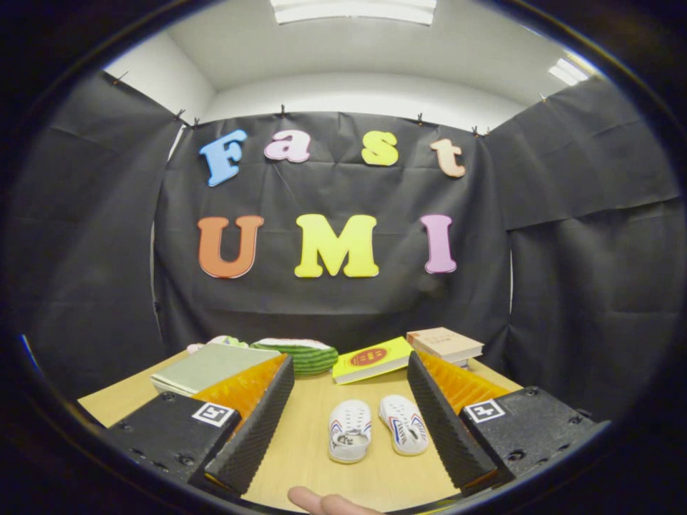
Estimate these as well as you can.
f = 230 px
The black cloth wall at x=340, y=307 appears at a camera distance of 948 millimetres.
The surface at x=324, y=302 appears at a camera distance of 950 millimetres.
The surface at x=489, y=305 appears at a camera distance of 952 millimetres.
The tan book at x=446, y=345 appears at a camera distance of 657 millimetres.
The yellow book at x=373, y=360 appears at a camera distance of 661 millimetres.
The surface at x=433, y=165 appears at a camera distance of 1031 millimetres.
